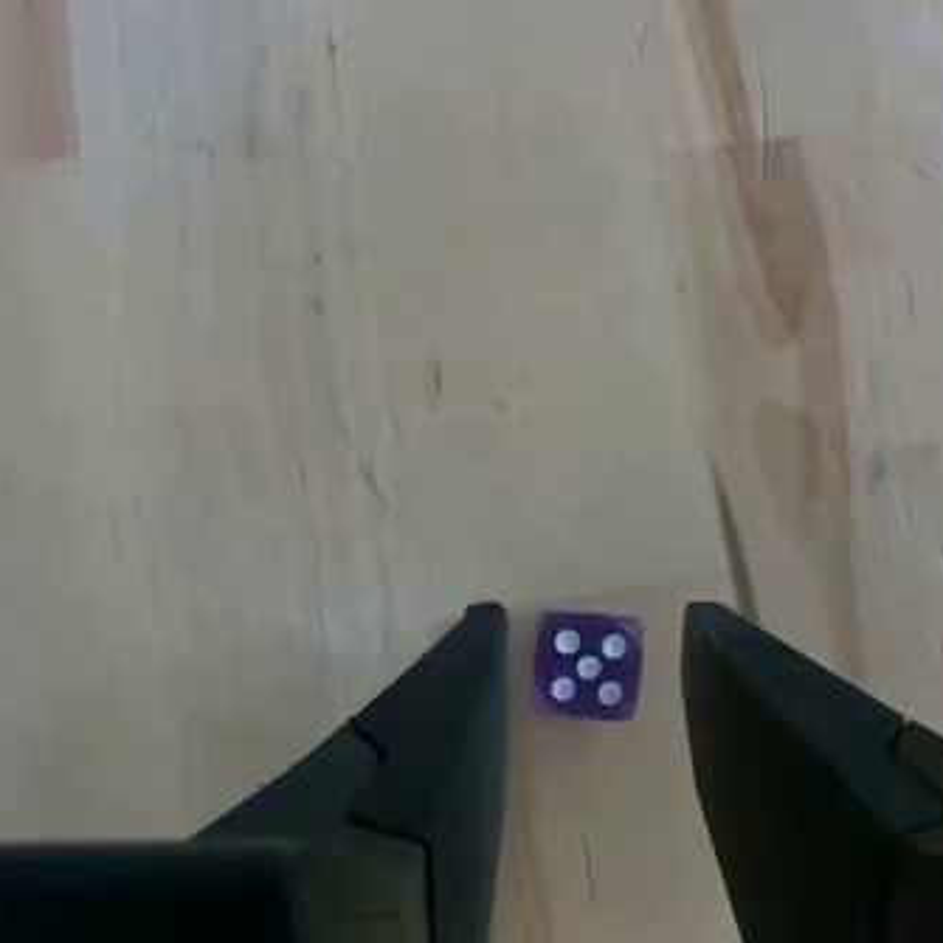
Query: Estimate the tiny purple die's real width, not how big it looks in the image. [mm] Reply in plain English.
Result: About 14 millimetres.
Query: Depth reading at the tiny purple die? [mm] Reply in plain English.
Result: The depth is 124 millimetres.
